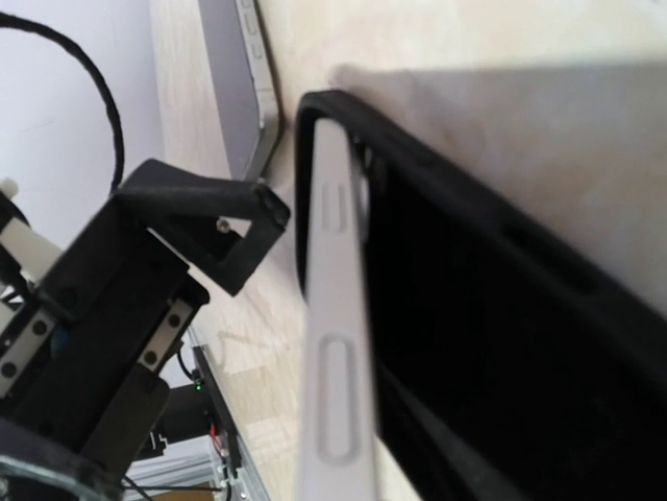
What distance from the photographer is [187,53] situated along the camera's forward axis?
389mm

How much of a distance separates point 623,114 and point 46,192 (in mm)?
726

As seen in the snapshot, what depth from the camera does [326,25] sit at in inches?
5.95

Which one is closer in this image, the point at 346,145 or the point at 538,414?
the point at 538,414

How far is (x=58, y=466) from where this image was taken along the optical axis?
114mm

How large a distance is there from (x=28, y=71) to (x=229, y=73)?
531mm

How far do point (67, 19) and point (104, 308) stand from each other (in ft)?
1.89

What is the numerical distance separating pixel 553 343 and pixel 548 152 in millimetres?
31

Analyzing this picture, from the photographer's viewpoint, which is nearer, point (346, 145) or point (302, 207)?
point (346, 145)

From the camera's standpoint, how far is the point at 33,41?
0.60m

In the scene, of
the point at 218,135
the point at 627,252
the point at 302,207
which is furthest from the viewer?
the point at 218,135

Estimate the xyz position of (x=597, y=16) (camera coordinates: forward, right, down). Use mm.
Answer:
(67, 38, -33)

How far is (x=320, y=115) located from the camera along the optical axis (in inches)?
5.39

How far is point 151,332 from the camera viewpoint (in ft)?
0.70

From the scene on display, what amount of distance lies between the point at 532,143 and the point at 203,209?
4.90 inches

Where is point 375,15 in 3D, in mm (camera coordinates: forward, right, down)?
(124, 12, -58)

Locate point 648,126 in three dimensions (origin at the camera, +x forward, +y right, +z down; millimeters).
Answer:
(64, 43, -17)

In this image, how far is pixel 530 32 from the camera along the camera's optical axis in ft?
0.26

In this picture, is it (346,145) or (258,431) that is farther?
(258,431)

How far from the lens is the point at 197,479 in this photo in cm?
84.0

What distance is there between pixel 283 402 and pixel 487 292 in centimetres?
21.5

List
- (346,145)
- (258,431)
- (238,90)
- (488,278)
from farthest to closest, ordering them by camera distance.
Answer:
(258,431), (238,90), (346,145), (488,278)

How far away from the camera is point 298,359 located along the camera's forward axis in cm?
24.3
